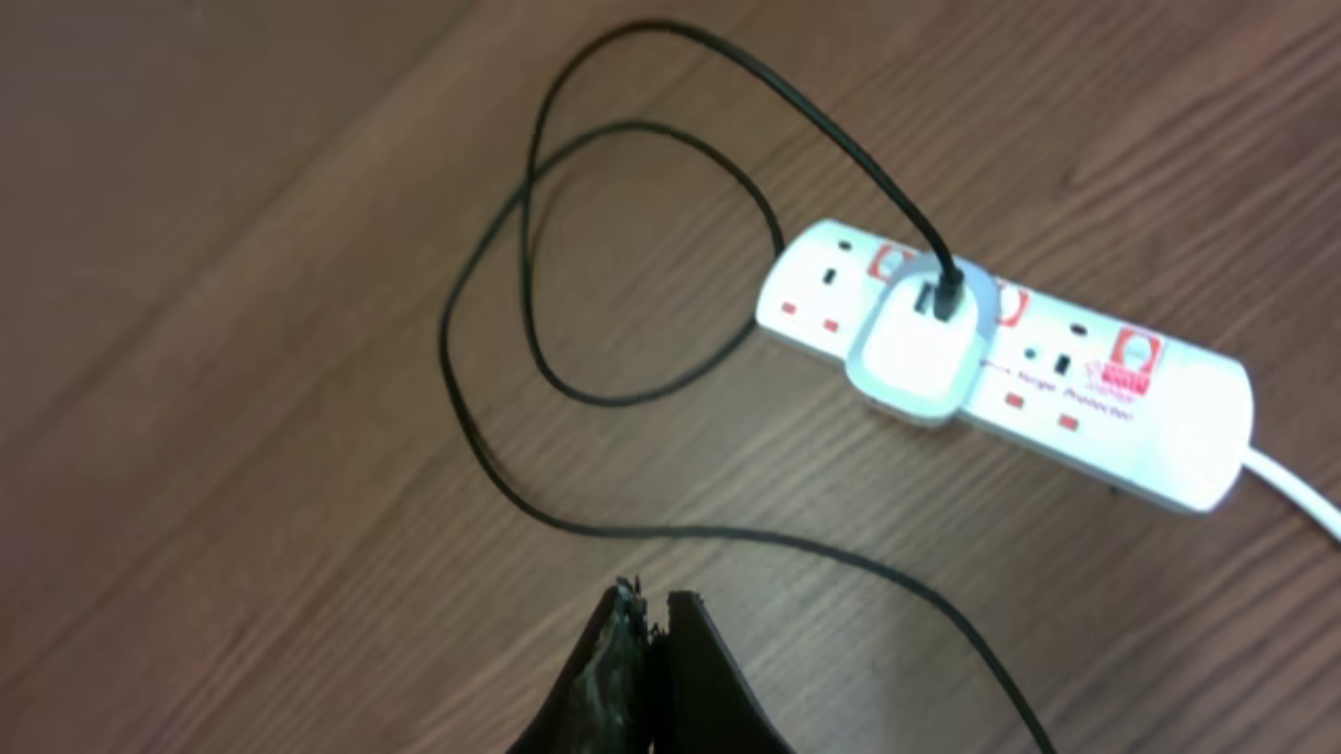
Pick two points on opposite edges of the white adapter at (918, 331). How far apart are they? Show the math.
True size: about 4.8 cm
Edge pixels: (874, 309), (981, 363)
Apparent size = sqrt((981 - 874)^2 + (363 - 309)^2) = 120 px
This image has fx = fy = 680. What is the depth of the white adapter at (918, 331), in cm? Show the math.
Distance from the camera = focal length * true size / apparent size = 680 * 4.8 / 120 = 27.2 cm
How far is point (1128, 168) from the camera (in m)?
0.33
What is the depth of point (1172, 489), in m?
0.27
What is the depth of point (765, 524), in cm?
34.0
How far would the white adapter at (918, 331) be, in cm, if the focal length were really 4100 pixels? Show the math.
Distance from the camera = focal length * true size / apparent size = 4100 * 4.8 / 120 = 164.0 cm
